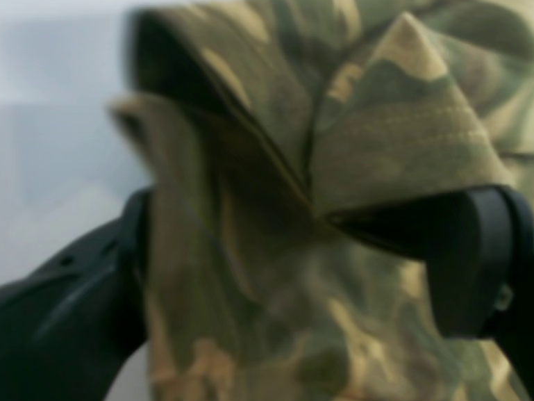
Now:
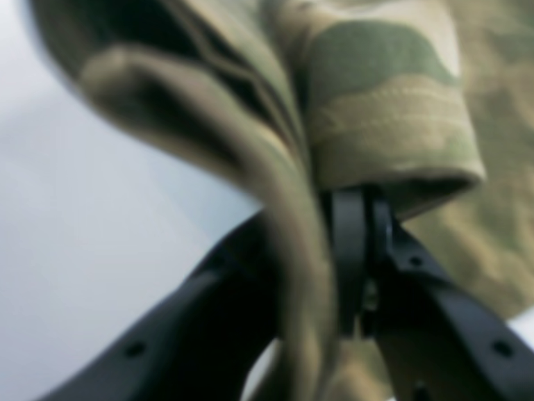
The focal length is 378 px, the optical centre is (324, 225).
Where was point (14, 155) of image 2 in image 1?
out of view
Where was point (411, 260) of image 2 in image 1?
on the gripper
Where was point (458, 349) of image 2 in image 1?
on the gripper
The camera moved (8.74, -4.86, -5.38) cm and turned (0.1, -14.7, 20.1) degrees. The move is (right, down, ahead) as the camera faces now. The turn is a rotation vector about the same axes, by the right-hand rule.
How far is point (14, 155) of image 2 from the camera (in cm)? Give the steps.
Same point in image 1: out of view, so can't triangulate
Depth ~ 16.3 cm
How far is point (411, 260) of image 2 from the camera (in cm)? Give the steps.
Same point in image 1: it moves with the camera, so can't triangulate
Depth ~ 8.8 cm
